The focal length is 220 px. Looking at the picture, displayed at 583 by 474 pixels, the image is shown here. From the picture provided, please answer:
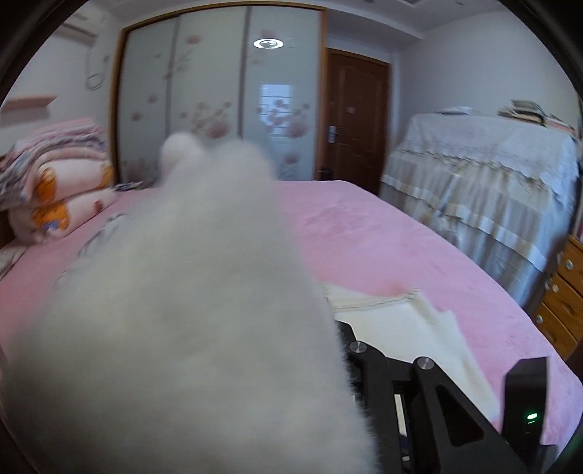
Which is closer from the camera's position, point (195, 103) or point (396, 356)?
point (396, 356)

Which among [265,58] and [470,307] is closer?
[470,307]

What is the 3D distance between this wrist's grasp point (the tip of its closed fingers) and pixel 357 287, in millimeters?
330

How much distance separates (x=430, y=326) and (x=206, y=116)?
205.4 cm

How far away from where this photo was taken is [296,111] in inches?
67.03

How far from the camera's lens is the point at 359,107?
2240 millimetres

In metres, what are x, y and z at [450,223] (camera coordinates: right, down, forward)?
(0.860, -0.129, 0.974)

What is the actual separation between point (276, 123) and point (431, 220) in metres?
1.458

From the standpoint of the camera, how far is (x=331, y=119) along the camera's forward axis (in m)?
2.285

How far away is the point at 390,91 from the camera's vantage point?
7.029 ft

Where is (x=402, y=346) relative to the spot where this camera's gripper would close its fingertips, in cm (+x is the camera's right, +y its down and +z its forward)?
(17.1, 11.6, 15.6)

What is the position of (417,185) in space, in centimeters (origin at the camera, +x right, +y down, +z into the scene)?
(83.5, -40.4, 126.3)

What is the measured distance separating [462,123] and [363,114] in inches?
61.93

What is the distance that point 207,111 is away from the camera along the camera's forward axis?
158.8 cm

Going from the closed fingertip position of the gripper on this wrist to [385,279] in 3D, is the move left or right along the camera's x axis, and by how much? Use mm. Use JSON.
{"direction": "right", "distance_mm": 206}

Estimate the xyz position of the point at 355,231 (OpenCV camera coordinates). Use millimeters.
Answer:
(205, -50, 680)

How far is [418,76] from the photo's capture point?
1646mm

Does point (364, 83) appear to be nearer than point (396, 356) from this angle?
No

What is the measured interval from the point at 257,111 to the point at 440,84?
1836mm

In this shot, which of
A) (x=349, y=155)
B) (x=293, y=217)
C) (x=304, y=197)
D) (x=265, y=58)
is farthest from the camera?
(x=349, y=155)

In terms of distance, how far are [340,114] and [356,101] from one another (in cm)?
28.8

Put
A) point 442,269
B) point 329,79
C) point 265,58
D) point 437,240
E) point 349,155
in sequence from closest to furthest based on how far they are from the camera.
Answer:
point 442,269, point 437,240, point 265,58, point 329,79, point 349,155

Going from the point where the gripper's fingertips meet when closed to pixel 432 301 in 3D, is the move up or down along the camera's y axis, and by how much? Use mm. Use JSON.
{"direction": "down", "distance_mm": 74}

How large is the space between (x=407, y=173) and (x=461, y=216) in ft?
2.070

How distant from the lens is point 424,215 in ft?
3.871

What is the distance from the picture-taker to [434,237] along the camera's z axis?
63.2 centimetres

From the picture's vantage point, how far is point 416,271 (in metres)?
0.469
